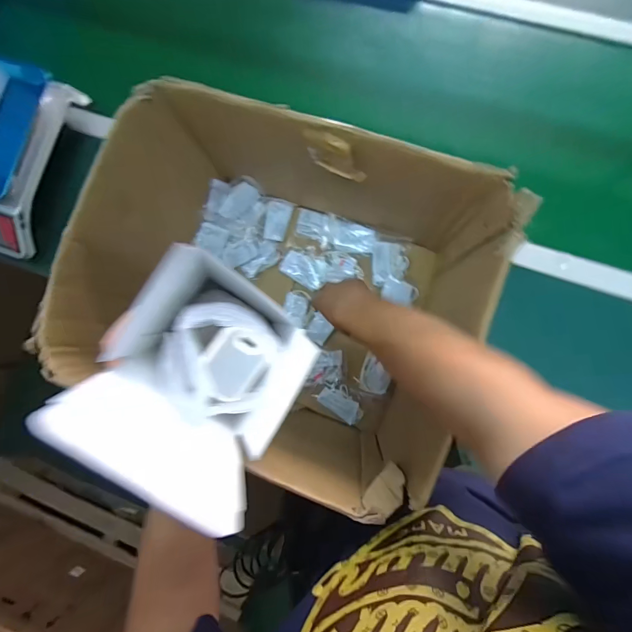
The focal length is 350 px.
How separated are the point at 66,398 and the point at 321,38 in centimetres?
91.6

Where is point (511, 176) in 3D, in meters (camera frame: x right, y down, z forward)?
(0.189, -0.135, 0.334)

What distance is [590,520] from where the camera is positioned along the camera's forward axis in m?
0.162

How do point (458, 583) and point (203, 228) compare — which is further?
point (203, 228)

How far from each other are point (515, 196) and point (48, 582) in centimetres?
166.7

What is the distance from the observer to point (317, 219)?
61.8 cm

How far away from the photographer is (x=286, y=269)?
62.9 cm

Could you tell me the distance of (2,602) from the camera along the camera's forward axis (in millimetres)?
1044

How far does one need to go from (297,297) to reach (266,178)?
204 mm

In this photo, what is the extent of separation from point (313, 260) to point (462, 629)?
50.2cm

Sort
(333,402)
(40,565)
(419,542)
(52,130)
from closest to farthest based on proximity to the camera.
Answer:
(419,542) → (333,402) → (52,130) → (40,565)

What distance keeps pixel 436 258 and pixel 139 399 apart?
0.581m

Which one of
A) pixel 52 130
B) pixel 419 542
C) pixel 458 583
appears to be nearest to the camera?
pixel 458 583

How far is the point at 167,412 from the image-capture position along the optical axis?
150 millimetres

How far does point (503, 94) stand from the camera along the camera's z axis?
0.684 m

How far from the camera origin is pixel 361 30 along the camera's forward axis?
2.429 ft

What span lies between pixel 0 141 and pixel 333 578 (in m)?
0.898

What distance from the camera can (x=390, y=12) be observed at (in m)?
0.707

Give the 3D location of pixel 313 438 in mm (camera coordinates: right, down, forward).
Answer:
(-3, 180, 510)

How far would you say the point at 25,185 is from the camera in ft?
2.108

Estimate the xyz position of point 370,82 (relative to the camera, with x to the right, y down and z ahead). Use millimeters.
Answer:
(126, -539, 797)

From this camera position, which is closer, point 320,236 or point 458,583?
point 458,583
